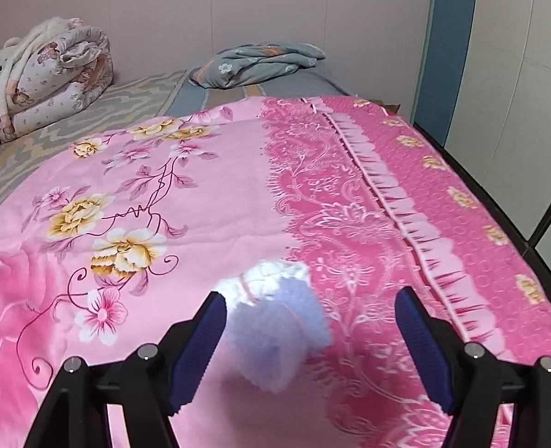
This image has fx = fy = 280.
how far is pixel column 472, row 353 from the pink bedspread at pixel column 162, row 194 in real life
=> It's about 15.1 inches.
How far off is the pink bedspread at pixel column 162, row 194 from whoever took this picture?
=> I'd estimate 14.6 inches.
I'd like the distance from the camera to pixel column 474, row 56.
=> I'd estimate 35.2 inches.
Between pixel column 170, row 314 and pixel column 149, row 224, which is nearer the lens?
=> The closer one is pixel column 170, row 314.
How far into the scene is pixel column 101, row 155, counting from the camera?
=> Approximately 19.2 inches.
What depth would a depth sensor at the camera report for pixel column 472, row 353?
=> The camera is 2.5 inches from pixel column 472, row 353.
What's the z-distance of pixel column 375, row 77 from the camera?
=> It's 56.2 inches away.
From the camera, how far is pixel column 356, row 37?
=> I'd say 49.9 inches.
